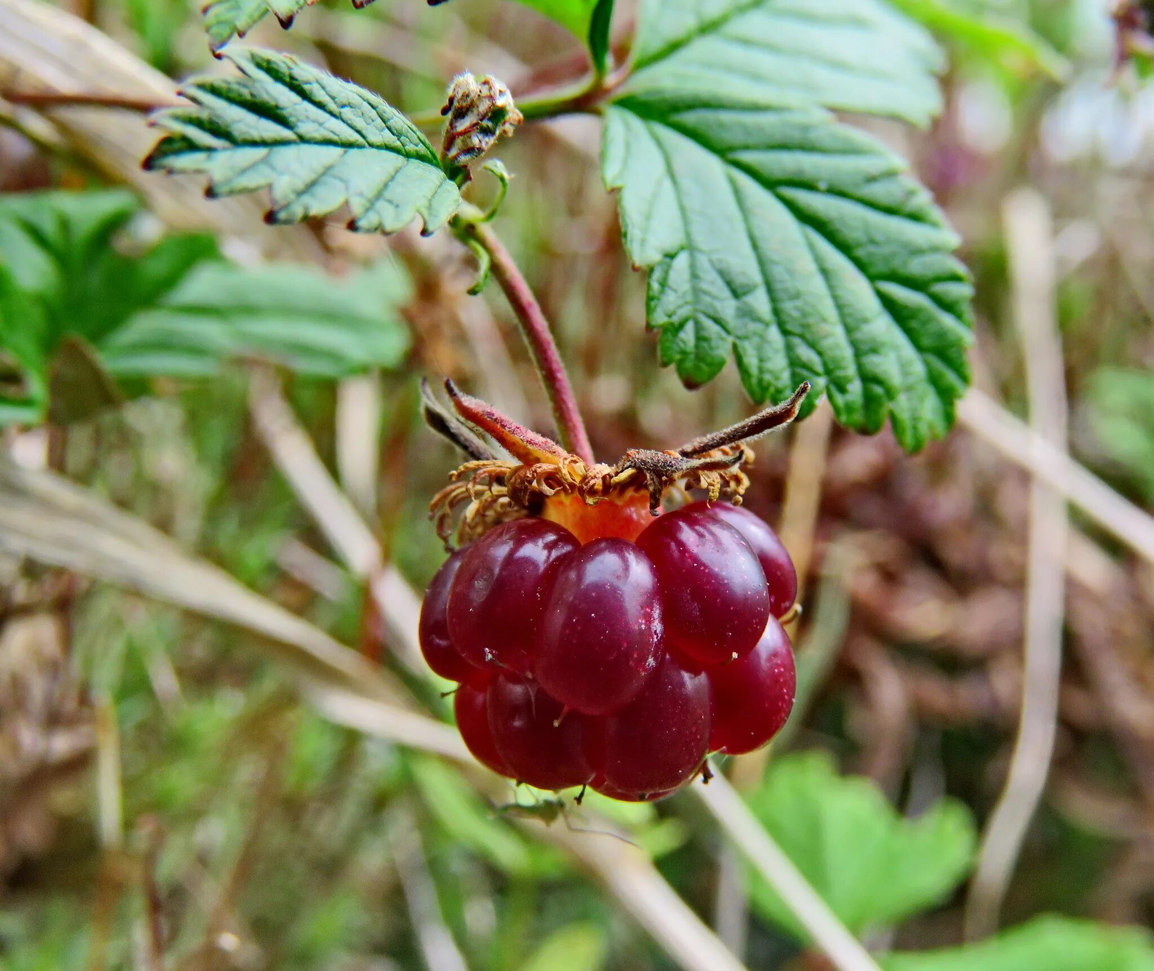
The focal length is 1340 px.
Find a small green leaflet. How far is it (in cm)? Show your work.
Location: (793, 256)
Edge pixels: (609, 107), (959, 395)
Size in pixels = √((959 − 609)² + (395 − 107)²) = 453 px
Real size ≈ 1.6 cm
Depth = focal length × real size ÷ size in pixels = 1340 × 1.6 ÷ 453 = 4.7 cm
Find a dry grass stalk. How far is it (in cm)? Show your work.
Location: (1040, 563)
Edge pixels: (988, 933), (1046, 205)
Size in pixels = √((1046 − 988)² + (933 − 205)²) = 730 px
Real size ≈ 5.4 cm
Depth = focal length × real size ÷ size in pixels = 1340 × 5.4 ÷ 730 = 9.9 cm
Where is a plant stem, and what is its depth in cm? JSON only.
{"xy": [536, 338], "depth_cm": 4.1}
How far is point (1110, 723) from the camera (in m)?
0.109
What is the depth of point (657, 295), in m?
0.043
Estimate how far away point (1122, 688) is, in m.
0.109
